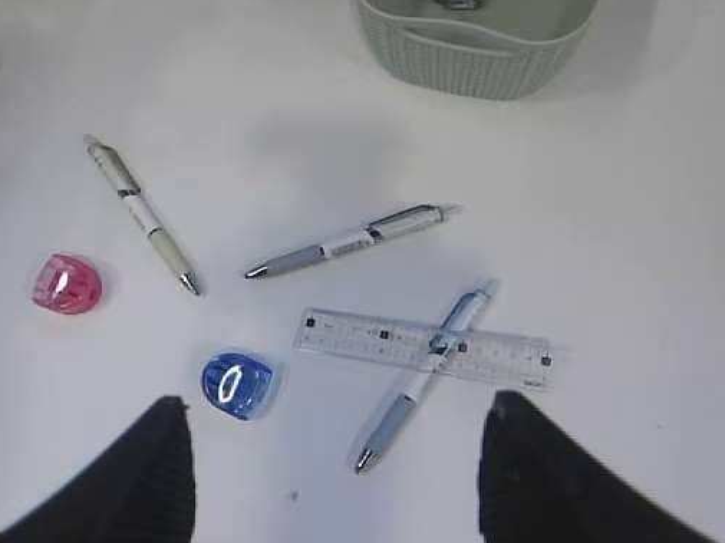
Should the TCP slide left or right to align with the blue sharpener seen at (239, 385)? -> left
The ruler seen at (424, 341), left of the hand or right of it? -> right
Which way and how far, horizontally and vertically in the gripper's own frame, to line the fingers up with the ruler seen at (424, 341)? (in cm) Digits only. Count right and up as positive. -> 6.3, -15.5
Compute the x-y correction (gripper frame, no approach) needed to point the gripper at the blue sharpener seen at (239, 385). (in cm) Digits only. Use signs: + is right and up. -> -5.3, -17.4
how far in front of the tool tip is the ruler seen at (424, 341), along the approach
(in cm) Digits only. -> 28.5
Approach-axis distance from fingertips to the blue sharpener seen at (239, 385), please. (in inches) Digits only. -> 10.5
